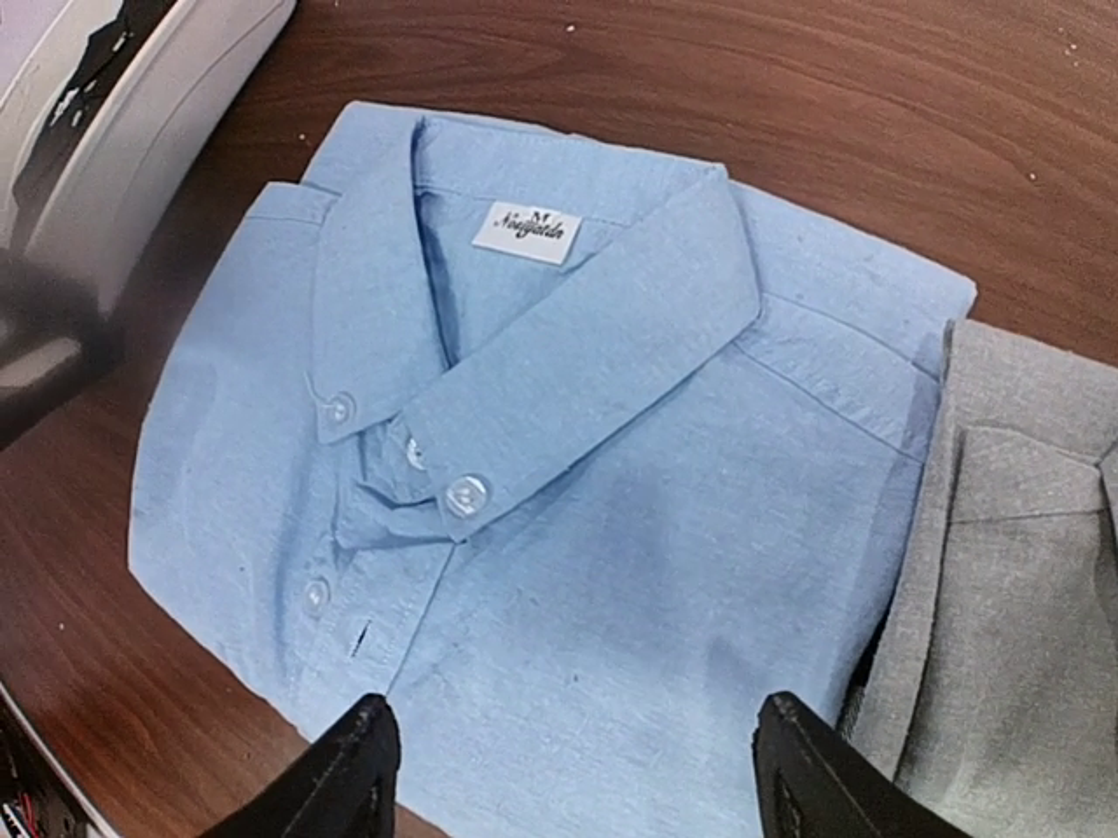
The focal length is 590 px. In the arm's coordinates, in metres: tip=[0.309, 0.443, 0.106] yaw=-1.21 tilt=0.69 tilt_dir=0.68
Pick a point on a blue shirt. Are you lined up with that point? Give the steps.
Blue shirt: pixel (544, 507)
Spot straight below the gripper: (633, 668)
Gap right in the picture ≈ -0.024 m
Gap up in the picture ≈ 0.045 m
Picture right, in the arm's axes = (cos(yaw), sin(yaw)) = (cos(-1.21), sin(-1.21)) = (0.353, -0.936)
Picture up, in the arm's axes = (-sin(yaw), cos(yaw)) = (0.936, 0.353)
Move = gap right * picture right + gap up * picture up = -0.024 * (0.353, -0.936) + 0.045 * (0.936, 0.353) = (0.034, 0.038) m
New position = tip + move = (0.309, 0.443) + (0.034, 0.038) = (0.343, 0.481) m
Length of the move = sqrt(0.034^2 + 0.038^2) = 0.051 m
Lined up (within 0.02 m)? 0.051 >= 0.02, so no
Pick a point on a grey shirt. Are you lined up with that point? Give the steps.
Grey shirt: pixel (1014, 648)
Spot straight below the gripper: (633, 668)
Gap right in the picture ≈ 0.102 m
Gap up in the picture ≈ -0.002 m
Picture right, in the arm's axes = (cos(yaw), sin(yaw)) = (cos(-1.21), sin(-1.21)) = (0.353, -0.936)
Picture up, in the arm's axes = (-sin(yaw), cos(yaw)) = (0.936, 0.353)
Move = gap right * picture right + gap up * picture up = 0.102 * (0.353, -0.936) + (-0.002) * (0.936, 0.353) = (0.034, -0.096) m
New position = tip + move = (0.309, 0.443) + (0.034, -0.096) = (0.343, 0.347) m
Length of the move = sqrt(0.034^2 + (-0.096)^2) = 0.102 m
Lined up (within 0.02 m)? 0.102 >= 0.02, so no
